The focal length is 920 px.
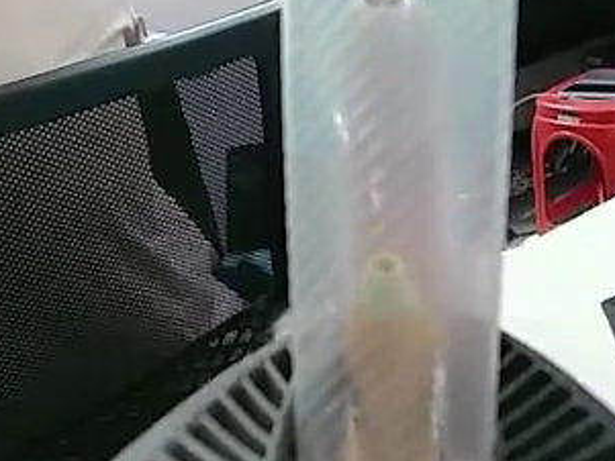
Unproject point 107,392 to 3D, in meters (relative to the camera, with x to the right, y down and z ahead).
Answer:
(-0.147, 0.119, 0.724)

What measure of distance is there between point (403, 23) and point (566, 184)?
1.902 m

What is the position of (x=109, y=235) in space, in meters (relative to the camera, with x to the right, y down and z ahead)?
(-0.140, 0.003, 0.681)

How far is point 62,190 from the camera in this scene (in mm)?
644

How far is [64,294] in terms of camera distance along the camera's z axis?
682 mm

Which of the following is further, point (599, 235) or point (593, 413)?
point (599, 235)

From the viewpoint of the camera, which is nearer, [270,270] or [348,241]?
[348,241]

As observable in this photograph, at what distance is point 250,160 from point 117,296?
0.457 ft

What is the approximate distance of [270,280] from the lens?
30.82 inches

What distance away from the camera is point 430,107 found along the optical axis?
0.398 feet

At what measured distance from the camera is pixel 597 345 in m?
0.545

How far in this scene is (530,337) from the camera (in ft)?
1.880

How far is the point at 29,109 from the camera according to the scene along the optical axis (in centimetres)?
58.4

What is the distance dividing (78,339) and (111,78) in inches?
7.96

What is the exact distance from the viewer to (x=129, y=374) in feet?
2.390

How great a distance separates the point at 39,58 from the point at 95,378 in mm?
271

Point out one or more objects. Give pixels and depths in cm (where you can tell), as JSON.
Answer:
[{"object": "red stool", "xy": [609, 139], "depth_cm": 172.5}, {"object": "pouch", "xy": [399, 72], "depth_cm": 12.0}, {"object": "black mesh chair", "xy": [9, 278]}]
